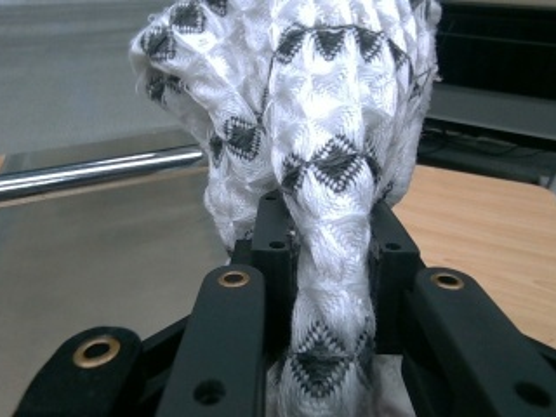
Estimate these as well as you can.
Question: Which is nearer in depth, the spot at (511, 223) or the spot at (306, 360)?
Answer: The spot at (306, 360)

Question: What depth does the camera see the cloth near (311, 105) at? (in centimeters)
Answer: Approx. 7.3 centimeters

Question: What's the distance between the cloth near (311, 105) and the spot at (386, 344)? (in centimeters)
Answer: Approx. 5.0 centimeters

